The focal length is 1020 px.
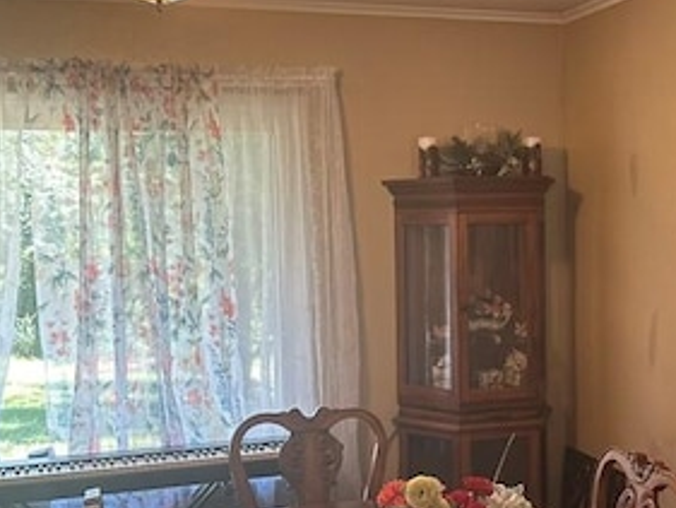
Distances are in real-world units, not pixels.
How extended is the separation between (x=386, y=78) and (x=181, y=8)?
804 mm

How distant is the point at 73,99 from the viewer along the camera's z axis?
3664mm

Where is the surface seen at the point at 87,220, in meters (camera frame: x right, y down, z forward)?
(-0.87, -0.12, 3.65)

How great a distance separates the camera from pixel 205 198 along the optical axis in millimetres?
3764

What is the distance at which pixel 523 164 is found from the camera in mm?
3762

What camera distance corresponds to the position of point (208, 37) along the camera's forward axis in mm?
3814

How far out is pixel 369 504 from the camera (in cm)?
294

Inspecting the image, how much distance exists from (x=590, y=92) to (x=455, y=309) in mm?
1024

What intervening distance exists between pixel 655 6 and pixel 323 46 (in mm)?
1240

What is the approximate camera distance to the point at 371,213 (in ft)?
13.0

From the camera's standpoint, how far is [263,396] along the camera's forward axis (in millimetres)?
3850

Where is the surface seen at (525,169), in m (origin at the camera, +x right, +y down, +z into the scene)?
(0.70, -0.31, 3.76)

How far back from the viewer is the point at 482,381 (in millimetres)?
3741

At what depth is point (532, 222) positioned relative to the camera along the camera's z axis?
3.75 metres

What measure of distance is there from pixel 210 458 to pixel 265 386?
417 mm

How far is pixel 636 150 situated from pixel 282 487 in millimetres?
1781

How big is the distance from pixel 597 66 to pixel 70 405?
2.32m

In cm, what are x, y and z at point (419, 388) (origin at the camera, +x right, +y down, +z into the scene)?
(32, 52, 387)
